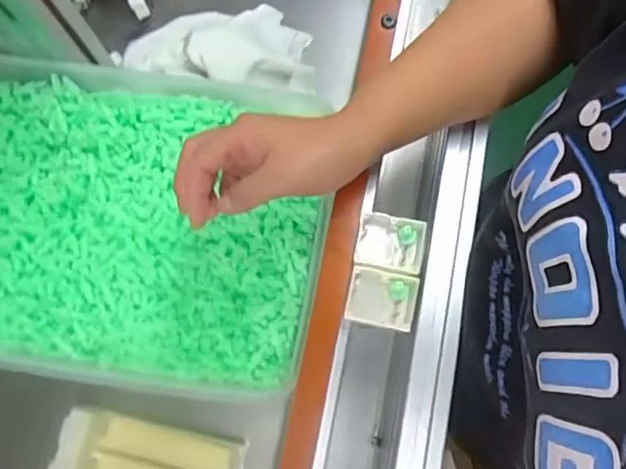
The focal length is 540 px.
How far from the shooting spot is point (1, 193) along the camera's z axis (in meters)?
0.456

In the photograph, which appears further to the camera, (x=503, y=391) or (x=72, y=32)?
(x=72, y=32)

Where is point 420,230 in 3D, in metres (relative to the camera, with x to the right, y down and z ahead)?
(0.073, -0.003, 0.363)

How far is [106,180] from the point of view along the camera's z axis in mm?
462

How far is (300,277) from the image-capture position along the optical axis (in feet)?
1.375

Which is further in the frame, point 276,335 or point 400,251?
point 276,335

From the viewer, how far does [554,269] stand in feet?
0.821

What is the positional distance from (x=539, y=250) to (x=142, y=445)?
1.192ft

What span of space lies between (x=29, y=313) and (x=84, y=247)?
0.215 ft

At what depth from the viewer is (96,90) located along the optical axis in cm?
46.9

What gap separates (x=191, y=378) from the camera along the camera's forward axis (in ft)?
1.365

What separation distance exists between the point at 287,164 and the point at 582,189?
0.158 m

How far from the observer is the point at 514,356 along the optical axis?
308mm

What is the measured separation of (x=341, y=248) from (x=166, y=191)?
20.2 cm

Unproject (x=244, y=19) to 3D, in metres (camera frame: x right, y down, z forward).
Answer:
(-0.070, -0.219, 0.545)

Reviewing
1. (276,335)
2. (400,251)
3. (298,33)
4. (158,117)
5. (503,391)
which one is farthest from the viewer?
(298,33)

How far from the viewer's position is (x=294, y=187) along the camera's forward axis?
0.323 m

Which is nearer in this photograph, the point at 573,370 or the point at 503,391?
the point at 573,370

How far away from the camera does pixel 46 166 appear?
1.553 ft

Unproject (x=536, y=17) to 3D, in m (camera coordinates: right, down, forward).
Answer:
(0.144, -0.140, 0.346)

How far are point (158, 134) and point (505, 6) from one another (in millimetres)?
289

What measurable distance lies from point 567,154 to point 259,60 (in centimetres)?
34.0

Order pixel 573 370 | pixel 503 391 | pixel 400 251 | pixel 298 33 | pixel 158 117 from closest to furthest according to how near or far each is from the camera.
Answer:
pixel 573 370
pixel 503 391
pixel 400 251
pixel 158 117
pixel 298 33
